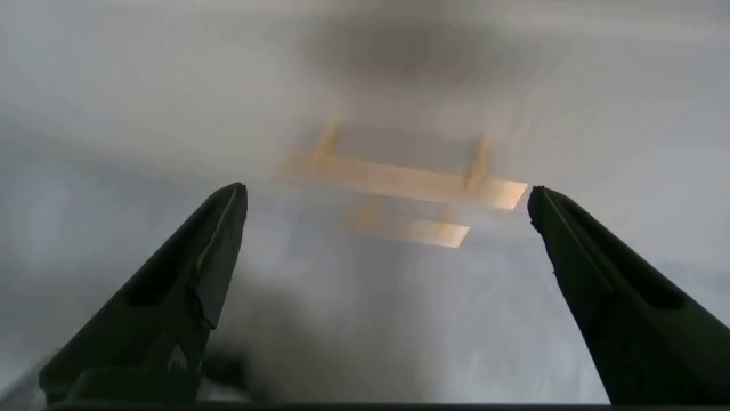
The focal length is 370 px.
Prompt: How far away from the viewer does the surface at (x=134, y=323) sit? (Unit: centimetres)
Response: 6.8 cm

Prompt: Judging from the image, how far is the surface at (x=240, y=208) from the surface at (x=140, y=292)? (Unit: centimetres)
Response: 4.1 cm

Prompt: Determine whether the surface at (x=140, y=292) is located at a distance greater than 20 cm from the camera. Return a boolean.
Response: False

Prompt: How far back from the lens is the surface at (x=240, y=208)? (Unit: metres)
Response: 0.112 m

